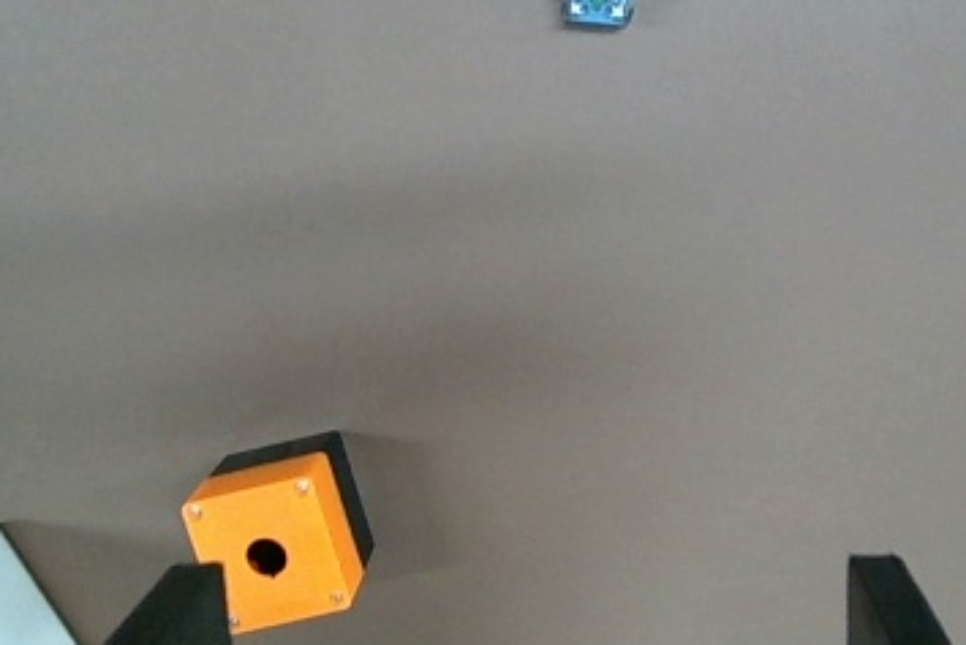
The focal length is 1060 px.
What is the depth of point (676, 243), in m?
0.58
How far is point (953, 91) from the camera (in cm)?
57.0
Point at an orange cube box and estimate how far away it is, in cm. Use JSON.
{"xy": [278, 515], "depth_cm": 54.5}
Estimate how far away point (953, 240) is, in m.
0.58
